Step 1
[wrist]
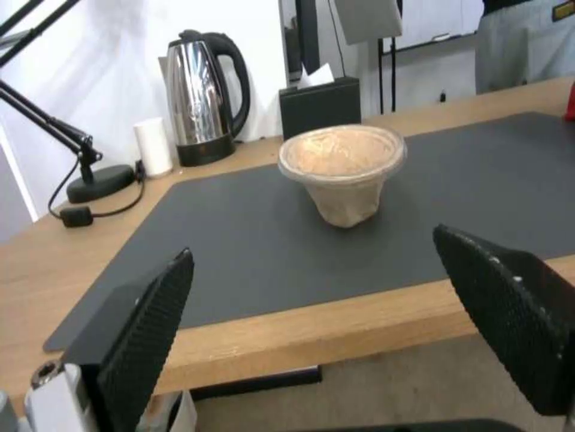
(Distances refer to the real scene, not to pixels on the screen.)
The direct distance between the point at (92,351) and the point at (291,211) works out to 35.1 cm.
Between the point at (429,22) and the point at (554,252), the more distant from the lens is the point at (429,22).
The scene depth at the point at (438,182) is 41.0 cm.
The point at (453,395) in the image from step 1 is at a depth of 101.8 cm.
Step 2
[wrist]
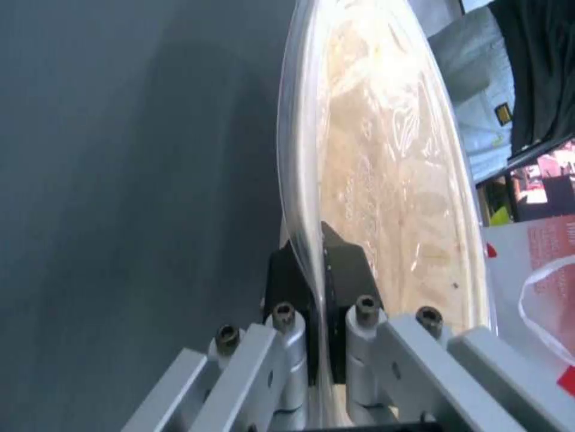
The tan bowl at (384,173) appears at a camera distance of 19.3 cm.
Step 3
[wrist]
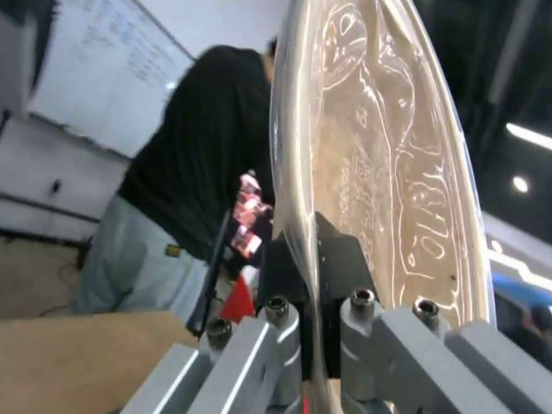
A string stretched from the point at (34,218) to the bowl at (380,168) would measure 307.7 cm.
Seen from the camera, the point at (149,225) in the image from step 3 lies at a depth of 91.3 cm.
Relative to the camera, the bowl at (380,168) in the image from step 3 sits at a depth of 19.5 cm.
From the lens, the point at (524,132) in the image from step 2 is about 84.7 cm away.
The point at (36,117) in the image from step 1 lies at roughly 61.8 cm from the camera.
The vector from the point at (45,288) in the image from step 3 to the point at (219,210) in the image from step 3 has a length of 191.7 cm.
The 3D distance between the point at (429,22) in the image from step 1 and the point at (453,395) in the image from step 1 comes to 234.9 cm.
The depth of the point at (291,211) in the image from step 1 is 41.5 cm.
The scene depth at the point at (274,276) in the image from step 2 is 12.0 cm.
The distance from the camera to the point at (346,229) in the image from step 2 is 18.9 cm.
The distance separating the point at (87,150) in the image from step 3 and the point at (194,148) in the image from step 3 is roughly 219.5 cm.
